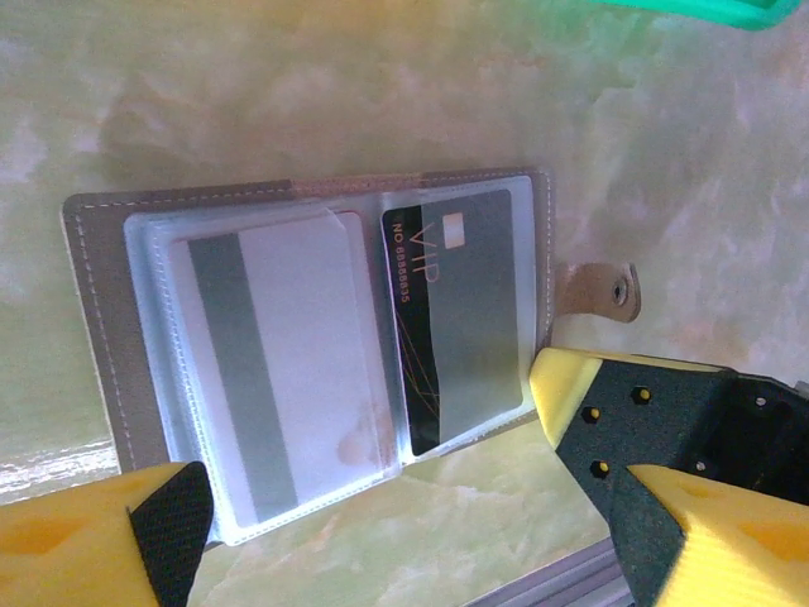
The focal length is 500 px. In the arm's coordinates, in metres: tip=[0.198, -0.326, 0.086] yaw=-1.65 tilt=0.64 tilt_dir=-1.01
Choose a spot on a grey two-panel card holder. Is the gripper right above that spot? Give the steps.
Grey two-panel card holder: at (100, 316)
Where the gripper would land: (305, 377)
Gap right in the image ≈ -0.051 m
Gap up in the image ≈ 0.020 m
Image right, in the arm's axes = (cos(yaw), sin(yaw)) = (cos(-1.65), sin(-1.65)) = (-0.079, -0.997)
Image up, in the arm's axes = (-sin(yaw), cos(yaw)) = (0.997, -0.079)
Move = gap right × image right + gap up × image up = -0.051 × (-0.079, -0.997) + 0.020 × (0.997, -0.079) = (0.024, 0.049) m
New position = tip + move = (0.198, -0.326) + (0.024, 0.049) = (0.222, -0.277) m
Distance to move = √(0.024² + 0.049²) = 0.055 m
Lined up (within 0.02 m)? 0.055 ≥ 0.02, so no
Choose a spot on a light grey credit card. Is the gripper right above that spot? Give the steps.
Light grey credit card: at (292, 367)
Where the gripper would land: (305, 377)
Gap right in the image ≈ -0.003 m
Gap up in the image ≈ 0.004 m
Image right, in the arm's axes = (cos(yaw), sin(yaw)) = (cos(-1.65), sin(-1.65)) = (-0.079, -0.997)
Image up, in the arm's axes = (-sin(yaw), cos(yaw)) = (0.997, -0.079)
Move = gap right × image right + gap up × image up = -0.003 × (-0.079, -0.997) + 0.004 × (0.997, -0.079) = (0.004, 0.003) m
New position = tip + move = (0.198, -0.326) + (0.004, 0.003) = (0.202, -0.323) m
Distance to move = √(0.004² + 0.003²) = 0.005 m
Lined up (within 0.02 m)? 0.005 < 0.02, so yes
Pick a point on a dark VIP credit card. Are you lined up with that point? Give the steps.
Dark VIP credit card: at (462, 316)
Where the gripper would land: (305, 377)
Gap right in the image ≈ 0.057 m
Gap up in the image ≈ 0.014 m
Image right, in the arm's axes = (cos(yaw), sin(yaw)) = (cos(-1.65), sin(-1.65)) = (-0.079, -0.997)
Image up, in the arm's axes = (-sin(yaw), cos(yaw)) = (0.997, -0.079)
Move = gap right × image right + gap up × image up = 0.057 × (-0.079, -0.997) + 0.014 × (0.997, -0.079) = (0.009, -0.058) m
New position = tip + move = (0.198, -0.326) + (0.009, -0.058) = (0.207, -0.384) m
Distance to move = √(0.009² + (-0.058)²) = 0.059 m
Lined up (within 0.02 m)? 0.059 ≥ 0.02, so no
